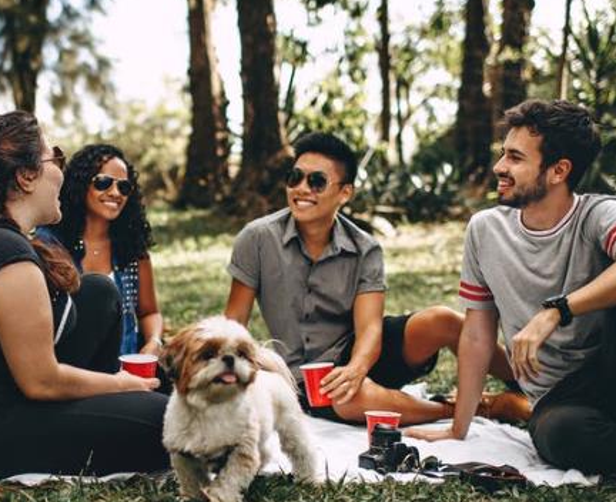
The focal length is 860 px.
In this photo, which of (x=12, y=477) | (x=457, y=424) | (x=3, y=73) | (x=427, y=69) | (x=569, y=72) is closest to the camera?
(x=12, y=477)

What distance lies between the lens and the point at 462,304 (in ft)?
14.3

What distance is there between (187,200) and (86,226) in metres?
13.1

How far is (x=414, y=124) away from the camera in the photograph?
137 ft

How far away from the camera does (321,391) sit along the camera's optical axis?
4.20m

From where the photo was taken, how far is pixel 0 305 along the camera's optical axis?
3143 mm

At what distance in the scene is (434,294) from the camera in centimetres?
958

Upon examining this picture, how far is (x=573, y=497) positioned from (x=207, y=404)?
148 centimetres

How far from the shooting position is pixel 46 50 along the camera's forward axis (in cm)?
2052

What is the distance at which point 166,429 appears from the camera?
3.34 meters

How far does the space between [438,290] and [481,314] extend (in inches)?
218

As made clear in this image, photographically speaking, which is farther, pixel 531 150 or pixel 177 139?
pixel 177 139

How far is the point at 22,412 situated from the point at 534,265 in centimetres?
240

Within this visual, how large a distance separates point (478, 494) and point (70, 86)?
65.7 ft

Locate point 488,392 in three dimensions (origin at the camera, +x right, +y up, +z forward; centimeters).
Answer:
(113, -89, 542)

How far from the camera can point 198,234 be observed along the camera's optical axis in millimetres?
14567

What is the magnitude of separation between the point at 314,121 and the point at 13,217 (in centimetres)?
1347

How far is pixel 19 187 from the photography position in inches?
133

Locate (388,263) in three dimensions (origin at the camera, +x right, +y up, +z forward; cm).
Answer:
(113, -17, 1205)

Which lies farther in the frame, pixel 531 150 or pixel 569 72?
pixel 569 72

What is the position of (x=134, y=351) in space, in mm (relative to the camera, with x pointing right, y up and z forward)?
(-1007, -585, 4944)

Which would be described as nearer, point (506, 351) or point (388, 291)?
point (506, 351)

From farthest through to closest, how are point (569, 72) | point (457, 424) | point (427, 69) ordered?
1. point (427, 69)
2. point (569, 72)
3. point (457, 424)
